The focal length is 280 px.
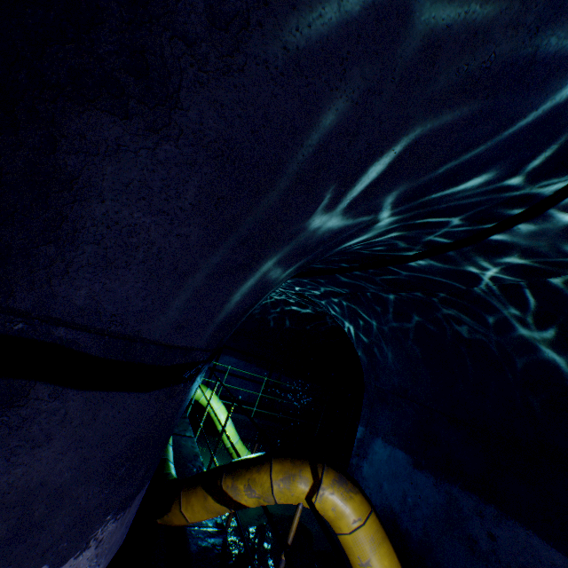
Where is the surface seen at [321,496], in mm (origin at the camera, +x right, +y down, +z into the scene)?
(334, 1881, 2514)

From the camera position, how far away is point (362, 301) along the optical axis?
5789mm

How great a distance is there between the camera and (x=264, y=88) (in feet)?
2.69

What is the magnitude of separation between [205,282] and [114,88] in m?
0.70

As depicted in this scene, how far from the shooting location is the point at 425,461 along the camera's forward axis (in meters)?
4.91

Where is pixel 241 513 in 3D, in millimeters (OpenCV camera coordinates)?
(-784, 4266, 5281)

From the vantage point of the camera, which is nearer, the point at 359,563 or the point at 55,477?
the point at 55,477

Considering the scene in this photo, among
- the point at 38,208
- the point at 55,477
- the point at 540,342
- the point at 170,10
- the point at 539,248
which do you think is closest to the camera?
the point at 170,10

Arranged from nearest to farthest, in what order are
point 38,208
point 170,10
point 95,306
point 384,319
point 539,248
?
1. point 170,10
2. point 38,208
3. point 95,306
4. point 539,248
5. point 384,319

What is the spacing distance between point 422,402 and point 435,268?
10.8 feet

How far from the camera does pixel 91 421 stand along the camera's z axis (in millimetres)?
1075

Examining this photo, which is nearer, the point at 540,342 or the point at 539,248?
the point at 539,248

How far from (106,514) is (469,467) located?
4982 mm

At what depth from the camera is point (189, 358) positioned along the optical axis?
4.72 ft

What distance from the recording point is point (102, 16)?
624mm

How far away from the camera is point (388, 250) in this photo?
3223 millimetres

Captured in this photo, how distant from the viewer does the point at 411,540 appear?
182 inches

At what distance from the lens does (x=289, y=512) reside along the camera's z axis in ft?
19.5

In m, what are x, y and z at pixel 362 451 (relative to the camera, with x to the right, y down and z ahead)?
(1.68, 3.58, 6.08)

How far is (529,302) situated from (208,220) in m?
3.59

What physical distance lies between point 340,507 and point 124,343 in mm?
2490

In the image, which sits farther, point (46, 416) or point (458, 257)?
point (458, 257)

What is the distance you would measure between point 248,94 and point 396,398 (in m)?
6.22
